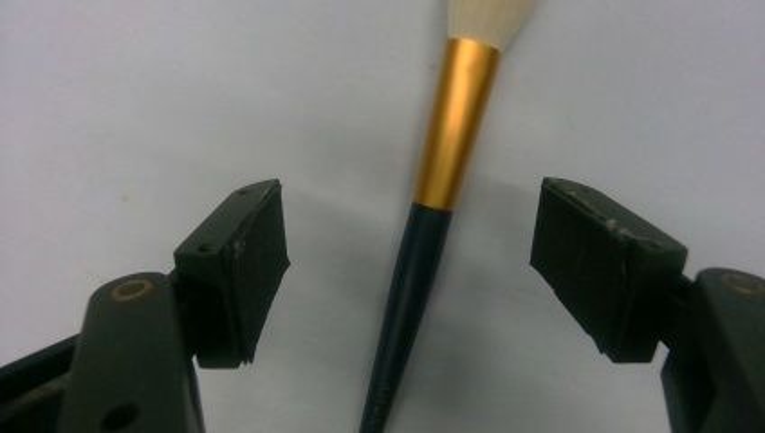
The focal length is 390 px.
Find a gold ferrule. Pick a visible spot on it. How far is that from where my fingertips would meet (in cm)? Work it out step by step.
Where the fingertips would meet: pixel (412, 239), depth ≈ 11.2 cm
Gold ferrule: pixel (471, 58), depth ≈ 10.4 cm
Ahead = object depth − fingertip depth = 10.4 − 11.2 = -0.8 cm
Right of the fingertips ≈ 1.5 cm
Down from the fingertips ≈ -4.8 cm
Distance = √(ahead² + right² + down²) = √((-0.8)² + 1.5² + (-4.8)²) = 5.1 cm
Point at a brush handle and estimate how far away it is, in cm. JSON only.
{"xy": [428, 221], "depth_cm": 11.3}
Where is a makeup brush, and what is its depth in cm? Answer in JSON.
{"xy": [484, 20], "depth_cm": 10.3}
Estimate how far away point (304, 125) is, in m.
0.123
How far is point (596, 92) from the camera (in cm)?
11.0
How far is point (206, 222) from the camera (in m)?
0.079
